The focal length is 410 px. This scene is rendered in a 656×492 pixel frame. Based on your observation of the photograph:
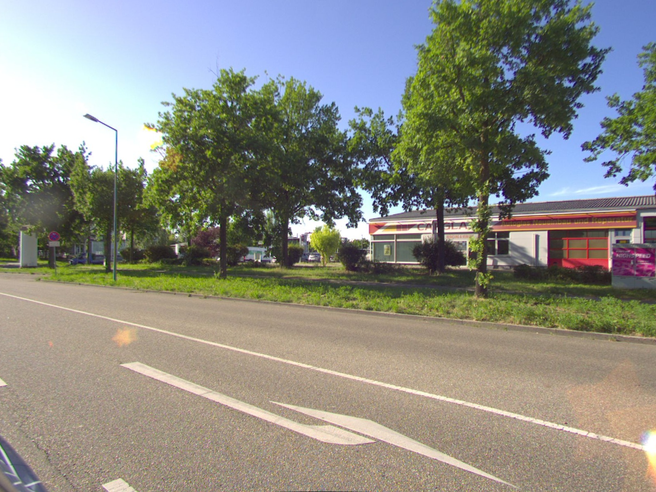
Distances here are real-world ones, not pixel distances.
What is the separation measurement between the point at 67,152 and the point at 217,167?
27684 millimetres

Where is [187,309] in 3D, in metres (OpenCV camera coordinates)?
(-4.26, 1.87, 12.40)

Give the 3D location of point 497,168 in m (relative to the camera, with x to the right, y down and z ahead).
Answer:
(5.78, -2.57, 14.05)

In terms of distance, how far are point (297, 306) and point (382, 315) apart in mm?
3083

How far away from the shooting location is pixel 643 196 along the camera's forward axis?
1228 inches

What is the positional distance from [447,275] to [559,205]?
16187 millimetres

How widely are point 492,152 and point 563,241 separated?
92.2ft

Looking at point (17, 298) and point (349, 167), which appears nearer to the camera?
point (17, 298)

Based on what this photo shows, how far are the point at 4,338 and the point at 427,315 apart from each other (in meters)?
9.09

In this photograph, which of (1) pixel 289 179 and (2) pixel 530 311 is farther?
(1) pixel 289 179

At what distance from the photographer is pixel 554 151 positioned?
10900mm

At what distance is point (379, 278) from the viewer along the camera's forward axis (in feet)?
72.3

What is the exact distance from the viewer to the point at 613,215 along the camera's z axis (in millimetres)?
26045

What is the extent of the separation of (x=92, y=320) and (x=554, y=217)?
28.2m

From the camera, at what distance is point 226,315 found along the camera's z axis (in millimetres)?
10826

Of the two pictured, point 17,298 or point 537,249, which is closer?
point 17,298

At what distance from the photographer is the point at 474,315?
10.3m

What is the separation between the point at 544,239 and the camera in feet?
93.6

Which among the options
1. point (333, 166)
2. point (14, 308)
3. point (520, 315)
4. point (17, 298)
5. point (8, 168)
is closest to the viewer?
point (520, 315)

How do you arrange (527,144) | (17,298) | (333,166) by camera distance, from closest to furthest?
1. (527,144)
2. (17,298)
3. (333,166)

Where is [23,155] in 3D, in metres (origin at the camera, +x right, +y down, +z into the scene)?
(-25.04, -7.25, 33.43)

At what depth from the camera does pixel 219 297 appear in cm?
1546

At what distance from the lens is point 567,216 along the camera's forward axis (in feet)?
90.7
